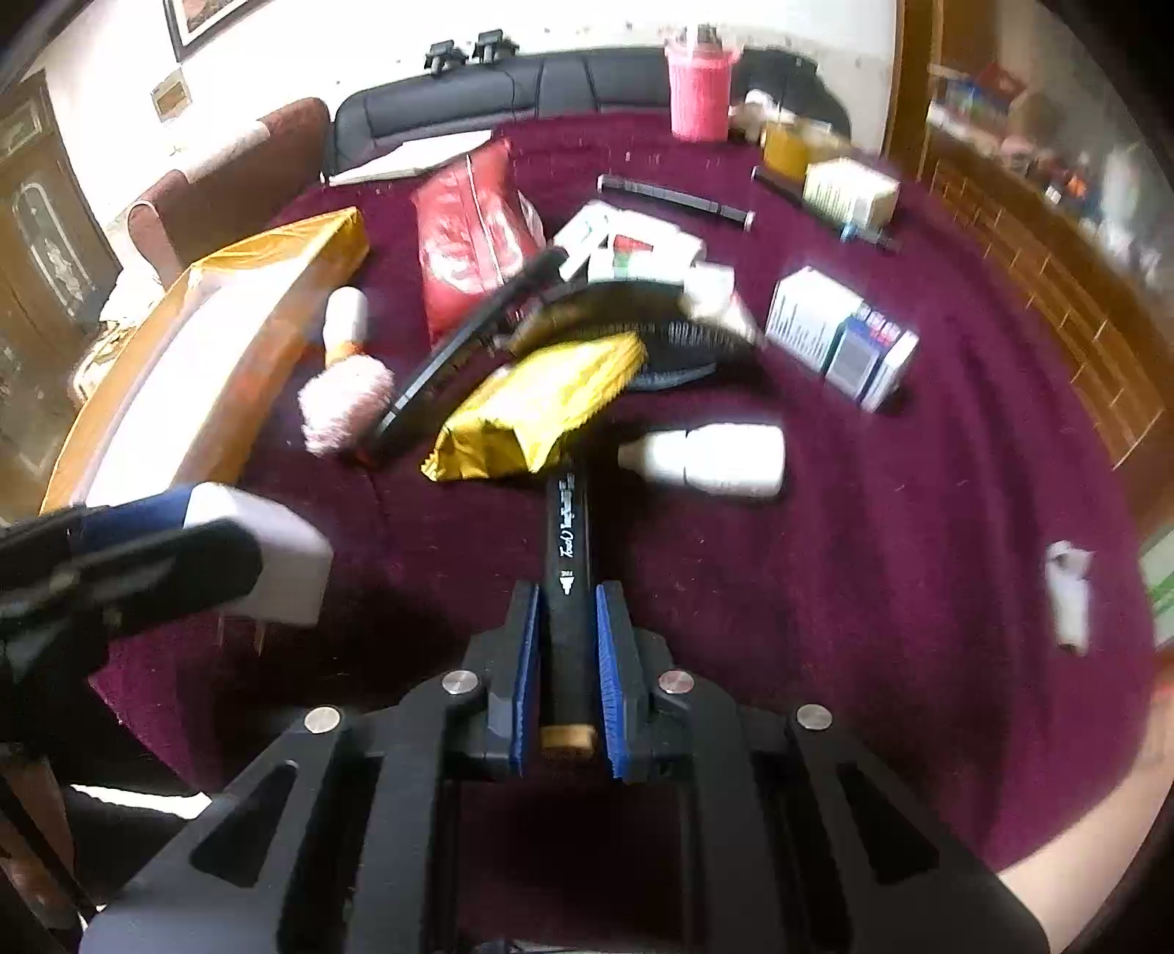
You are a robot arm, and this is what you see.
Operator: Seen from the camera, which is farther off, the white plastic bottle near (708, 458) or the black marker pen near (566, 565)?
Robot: The white plastic bottle
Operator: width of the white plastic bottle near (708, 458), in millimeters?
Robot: 26 millimeters
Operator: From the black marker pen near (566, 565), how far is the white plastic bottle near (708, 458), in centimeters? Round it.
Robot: 7 centimeters
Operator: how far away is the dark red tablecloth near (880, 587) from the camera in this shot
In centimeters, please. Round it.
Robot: 15 centimeters
